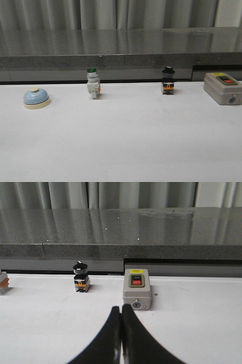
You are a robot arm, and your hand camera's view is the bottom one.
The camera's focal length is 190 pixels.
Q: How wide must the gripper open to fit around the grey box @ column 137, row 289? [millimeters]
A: 56mm.
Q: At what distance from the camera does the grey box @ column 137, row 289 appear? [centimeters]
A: 38.1cm.
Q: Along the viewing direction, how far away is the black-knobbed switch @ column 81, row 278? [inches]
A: 17.6in.
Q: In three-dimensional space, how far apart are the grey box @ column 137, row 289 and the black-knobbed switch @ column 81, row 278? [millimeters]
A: 144mm.
